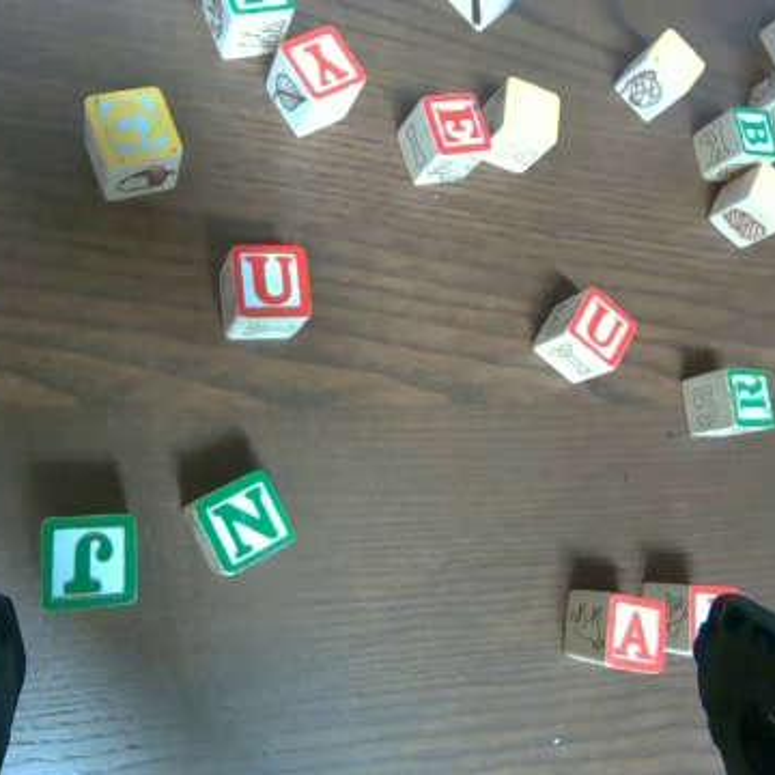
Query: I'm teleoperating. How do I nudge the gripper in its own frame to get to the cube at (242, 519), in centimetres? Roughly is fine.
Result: 4 cm left, 8 cm down, 14 cm forward.
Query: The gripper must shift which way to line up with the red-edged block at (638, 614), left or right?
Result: Right.
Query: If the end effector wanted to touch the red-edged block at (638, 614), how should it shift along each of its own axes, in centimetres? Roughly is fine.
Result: 12 cm right, 15 cm down, 16 cm forward.
